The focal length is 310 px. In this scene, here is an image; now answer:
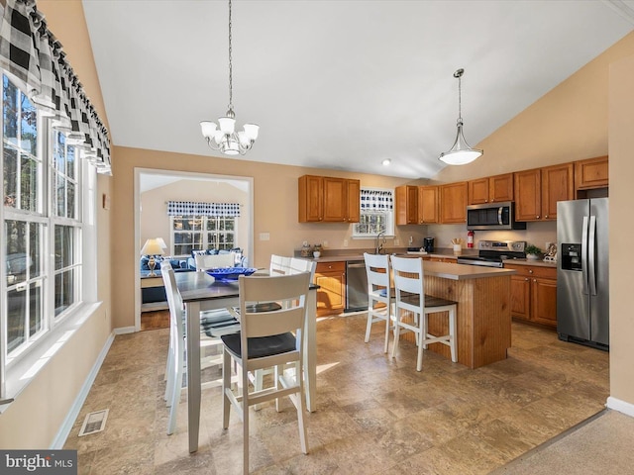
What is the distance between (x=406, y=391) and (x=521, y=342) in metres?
1.92

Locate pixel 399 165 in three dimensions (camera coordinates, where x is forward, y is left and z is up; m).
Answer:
(5.60, -1.51, 1.31)

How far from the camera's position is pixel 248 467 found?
1.59 m

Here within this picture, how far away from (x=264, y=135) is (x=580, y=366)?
4349 mm

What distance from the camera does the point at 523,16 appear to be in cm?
321

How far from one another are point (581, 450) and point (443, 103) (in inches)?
156

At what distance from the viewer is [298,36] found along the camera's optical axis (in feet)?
9.63

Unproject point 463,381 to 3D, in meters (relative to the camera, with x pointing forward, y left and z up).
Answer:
(2.60, -1.24, -1.22)

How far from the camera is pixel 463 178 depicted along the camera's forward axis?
5.52m

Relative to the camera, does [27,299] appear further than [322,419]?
No

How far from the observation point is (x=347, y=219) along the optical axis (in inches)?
204

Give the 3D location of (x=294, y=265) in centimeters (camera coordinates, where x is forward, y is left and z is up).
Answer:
(261, 19, -24)

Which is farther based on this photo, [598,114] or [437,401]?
[598,114]

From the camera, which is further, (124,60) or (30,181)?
(124,60)

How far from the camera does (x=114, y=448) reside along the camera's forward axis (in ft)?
5.90

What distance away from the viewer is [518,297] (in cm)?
414

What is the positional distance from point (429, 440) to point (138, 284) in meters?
3.73

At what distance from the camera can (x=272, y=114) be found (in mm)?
3949

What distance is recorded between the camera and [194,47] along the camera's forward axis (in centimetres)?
287

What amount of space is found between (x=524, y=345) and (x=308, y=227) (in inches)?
129

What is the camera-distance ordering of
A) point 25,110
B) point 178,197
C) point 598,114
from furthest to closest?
point 178,197, point 598,114, point 25,110

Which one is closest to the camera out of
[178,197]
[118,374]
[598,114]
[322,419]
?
[322,419]

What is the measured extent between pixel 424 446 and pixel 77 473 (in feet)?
6.20
